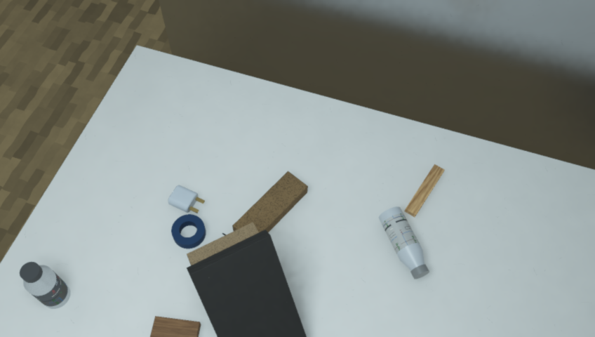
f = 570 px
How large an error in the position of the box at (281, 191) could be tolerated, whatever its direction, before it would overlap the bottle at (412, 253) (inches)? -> 5.6
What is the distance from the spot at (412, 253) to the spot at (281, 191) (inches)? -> 10.4
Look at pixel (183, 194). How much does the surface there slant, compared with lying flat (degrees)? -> 1
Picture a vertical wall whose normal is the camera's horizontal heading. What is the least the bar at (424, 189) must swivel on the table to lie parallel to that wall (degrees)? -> 56
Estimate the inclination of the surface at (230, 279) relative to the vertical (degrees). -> 37
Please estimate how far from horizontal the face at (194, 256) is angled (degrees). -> 0
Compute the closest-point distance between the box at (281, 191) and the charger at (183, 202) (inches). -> 2.9
